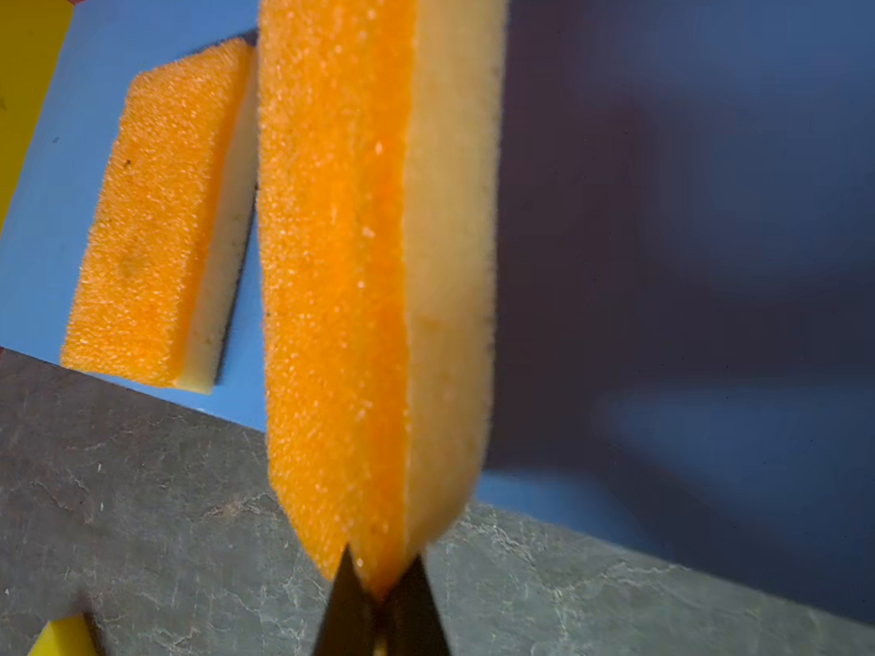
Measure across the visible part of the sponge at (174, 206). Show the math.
Physical size ≈ 11.4 cm
Opposite edges: (135, 380), (210, 48)
Size in pixels = √((210 − 135)² + (380 − 48)²) = 340 px
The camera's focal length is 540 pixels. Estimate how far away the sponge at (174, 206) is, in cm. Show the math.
Distance from the camera = focal length × physical size ÷ size in pixels = 540 × 11.4 ÷ 340 = 18.1 cm
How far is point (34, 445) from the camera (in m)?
0.500
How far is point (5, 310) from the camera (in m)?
0.285
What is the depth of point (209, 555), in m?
0.352
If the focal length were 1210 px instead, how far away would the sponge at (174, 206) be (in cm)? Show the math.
Distance from the camera = focal length × physical size ÷ size in pixels = 1210 × 11.4 ÷ 340 = 40.6 cm
